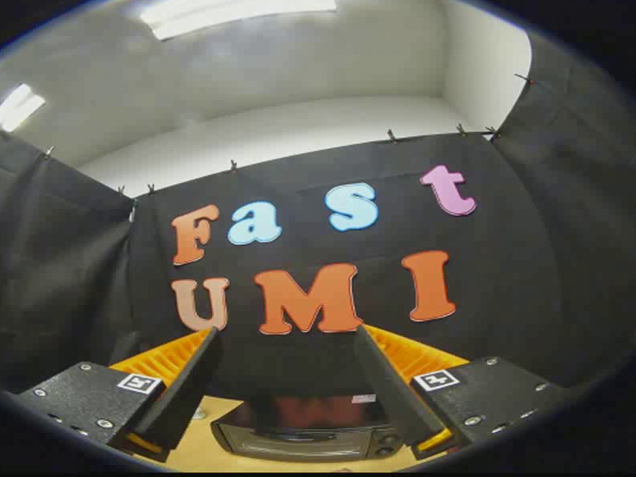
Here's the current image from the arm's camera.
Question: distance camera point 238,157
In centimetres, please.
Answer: 183.5

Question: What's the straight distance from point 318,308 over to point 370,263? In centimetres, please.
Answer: 24.9

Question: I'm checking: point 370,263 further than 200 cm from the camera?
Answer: nope

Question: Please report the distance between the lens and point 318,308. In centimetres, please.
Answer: 86.1

